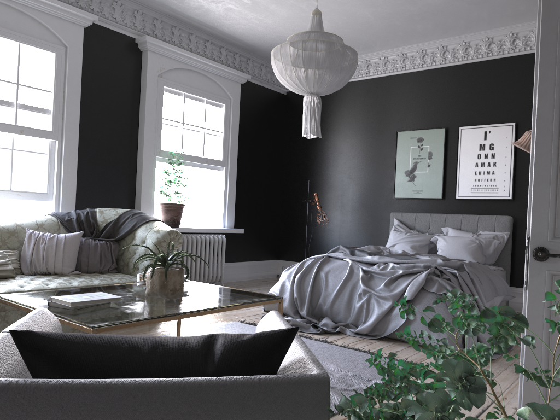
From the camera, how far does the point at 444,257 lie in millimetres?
6213

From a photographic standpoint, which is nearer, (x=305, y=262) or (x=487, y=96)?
(x=305, y=262)

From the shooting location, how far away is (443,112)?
7.32m

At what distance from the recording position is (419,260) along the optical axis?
5.04m

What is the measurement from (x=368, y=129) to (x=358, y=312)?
411 cm

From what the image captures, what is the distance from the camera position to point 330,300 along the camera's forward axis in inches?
199

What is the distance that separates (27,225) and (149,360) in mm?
4584

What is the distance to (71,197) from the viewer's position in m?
5.83

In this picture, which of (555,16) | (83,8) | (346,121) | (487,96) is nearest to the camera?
(555,16)

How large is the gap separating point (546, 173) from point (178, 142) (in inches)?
215

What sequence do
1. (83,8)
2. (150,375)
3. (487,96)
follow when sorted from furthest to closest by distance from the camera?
(487,96) → (83,8) → (150,375)

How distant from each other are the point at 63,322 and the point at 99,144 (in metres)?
4.27

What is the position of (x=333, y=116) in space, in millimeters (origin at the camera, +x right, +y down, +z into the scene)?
(939, -1813, 8540)

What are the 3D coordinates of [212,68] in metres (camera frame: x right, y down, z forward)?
(-1.04, -2.32, 7.44)

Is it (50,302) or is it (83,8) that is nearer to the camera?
(50,302)

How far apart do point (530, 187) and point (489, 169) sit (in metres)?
4.53

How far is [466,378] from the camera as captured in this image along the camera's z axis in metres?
0.66

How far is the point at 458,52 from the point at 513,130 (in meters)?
1.46

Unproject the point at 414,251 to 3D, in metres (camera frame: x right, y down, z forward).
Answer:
(1.87, 0.44, 6.73)

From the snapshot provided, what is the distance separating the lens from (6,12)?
5.22 metres

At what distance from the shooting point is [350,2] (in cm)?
618

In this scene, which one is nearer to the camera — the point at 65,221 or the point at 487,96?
the point at 65,221

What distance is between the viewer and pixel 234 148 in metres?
7.98
